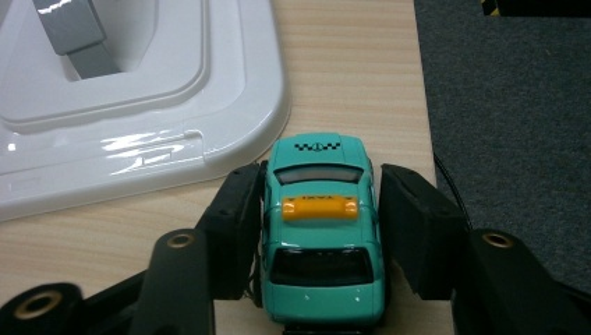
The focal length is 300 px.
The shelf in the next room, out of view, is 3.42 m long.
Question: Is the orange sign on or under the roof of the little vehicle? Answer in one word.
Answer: On

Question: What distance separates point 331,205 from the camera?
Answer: Approximately 8.3 cm

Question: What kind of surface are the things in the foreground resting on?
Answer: They are resting on a light wood-grain surface.

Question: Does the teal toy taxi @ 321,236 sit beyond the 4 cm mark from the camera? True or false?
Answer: True

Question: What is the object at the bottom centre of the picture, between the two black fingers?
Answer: A teal toy taxi

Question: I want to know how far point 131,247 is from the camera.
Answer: Approximately 11.4 cm

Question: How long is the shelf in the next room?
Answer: The shelf in the next room is 3.42 m long.

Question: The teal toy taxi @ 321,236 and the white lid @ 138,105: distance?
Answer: Approximately 10.4 cm

